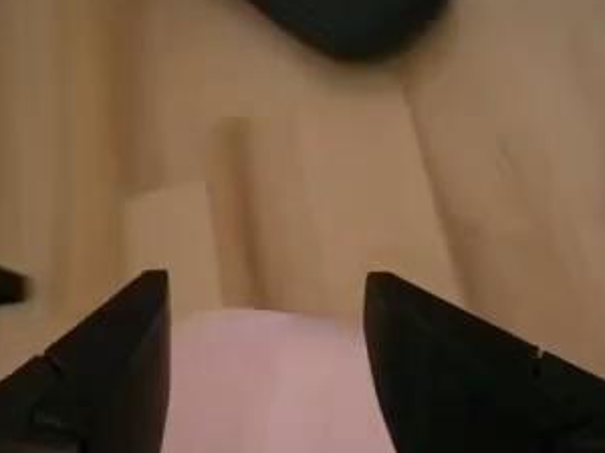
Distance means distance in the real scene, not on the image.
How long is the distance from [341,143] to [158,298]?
0.683ft

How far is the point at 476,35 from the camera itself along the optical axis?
0.968 ft

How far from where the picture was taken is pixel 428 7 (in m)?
0.29

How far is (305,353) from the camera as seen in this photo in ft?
0.87

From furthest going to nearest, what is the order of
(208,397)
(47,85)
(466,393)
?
(47,85) > (208,397) > (466,393)

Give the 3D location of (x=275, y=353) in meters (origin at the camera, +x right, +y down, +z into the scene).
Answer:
(-0.012, 0.051, 0.268)

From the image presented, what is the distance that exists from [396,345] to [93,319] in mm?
42

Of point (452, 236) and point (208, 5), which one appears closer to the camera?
point (452, 236)

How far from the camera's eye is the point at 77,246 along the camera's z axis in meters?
0.30

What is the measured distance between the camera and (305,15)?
0.29 meters

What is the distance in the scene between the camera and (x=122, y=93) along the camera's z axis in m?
0.32

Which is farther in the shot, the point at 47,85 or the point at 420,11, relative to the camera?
the point at 47,85

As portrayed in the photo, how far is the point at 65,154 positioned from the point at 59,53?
0.06 meters

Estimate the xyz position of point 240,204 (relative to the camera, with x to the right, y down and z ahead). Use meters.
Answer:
(-0.028, -0.010, 0.291)

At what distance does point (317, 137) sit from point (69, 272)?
0.13 metres

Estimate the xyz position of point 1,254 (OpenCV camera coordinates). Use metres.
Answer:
(-0.149, 0.014, 0.307)

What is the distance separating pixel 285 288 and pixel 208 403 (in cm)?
5.6

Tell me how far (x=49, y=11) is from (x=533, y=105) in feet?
0.84

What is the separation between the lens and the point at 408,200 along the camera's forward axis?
278 millimetres

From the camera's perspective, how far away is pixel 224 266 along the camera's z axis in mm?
283

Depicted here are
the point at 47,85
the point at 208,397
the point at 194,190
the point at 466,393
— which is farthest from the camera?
the point at 47,85

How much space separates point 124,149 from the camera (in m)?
0.31

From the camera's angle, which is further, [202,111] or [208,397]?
[202,111]
